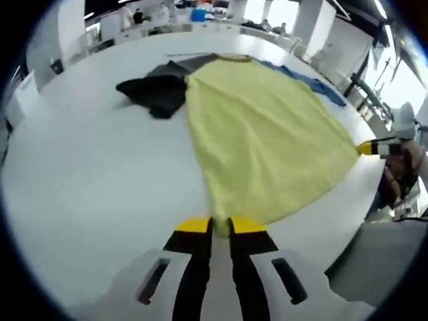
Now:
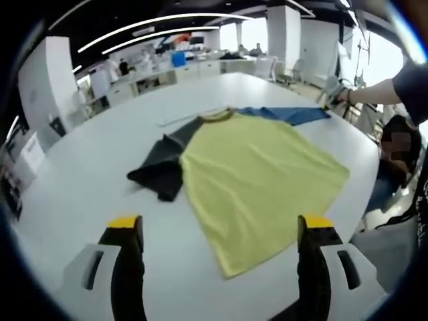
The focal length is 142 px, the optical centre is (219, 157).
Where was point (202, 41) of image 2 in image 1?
[226, 6]
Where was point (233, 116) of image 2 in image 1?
[250, 62]
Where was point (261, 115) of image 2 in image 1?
[280, 71]
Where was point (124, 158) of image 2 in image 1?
[120, 78]
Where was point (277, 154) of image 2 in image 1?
[296, 105]
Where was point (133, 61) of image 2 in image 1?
[149, 12]
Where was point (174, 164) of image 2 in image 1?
[178, 80]
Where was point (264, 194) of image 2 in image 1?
[282, 134]
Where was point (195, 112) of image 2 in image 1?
[209, 51]
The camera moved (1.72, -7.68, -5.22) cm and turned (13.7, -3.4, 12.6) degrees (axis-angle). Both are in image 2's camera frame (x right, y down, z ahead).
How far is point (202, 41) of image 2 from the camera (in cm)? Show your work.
Match in image 1: (226, 6)
Lens distortion: too large to triangulate
Depth ≈ 389.2 cm
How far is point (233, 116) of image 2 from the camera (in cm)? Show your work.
Match in image 1: (250, 62)
Lens distortion: too large to triangulate
Depth ≈ 45.3 cm
